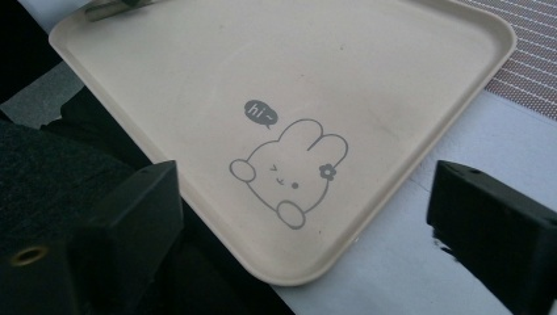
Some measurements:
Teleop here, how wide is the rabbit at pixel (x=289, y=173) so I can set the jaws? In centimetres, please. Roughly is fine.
Just about 7 centimetres.

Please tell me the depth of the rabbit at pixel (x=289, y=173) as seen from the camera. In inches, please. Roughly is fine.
It's roughly 8 inches from the lens.

